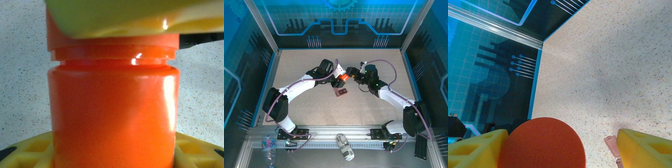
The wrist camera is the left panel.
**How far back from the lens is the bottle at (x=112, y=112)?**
In this image, the depth of the bottle at (x=112, y=112) is roughly 4.6 cm.

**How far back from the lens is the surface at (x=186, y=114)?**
In this image, the depth of the surface at (x=186, y=114) is roughly 28.1 cm.

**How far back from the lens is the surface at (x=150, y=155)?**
In this image, the depth of the surface at (x=150, y=155) is roughly 5.0 cm.

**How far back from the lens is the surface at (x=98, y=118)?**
In this image, the depth of the surface at (x=98, y=118) is roughly 4.6 cm.

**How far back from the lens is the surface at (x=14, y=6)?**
In this image, the depth of the surface at (x=14, y=6) is roughly 32.0 cm.

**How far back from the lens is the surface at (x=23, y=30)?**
In this image, the depth of the surface at (x=23, y=30) is roughly 29.9 cm.

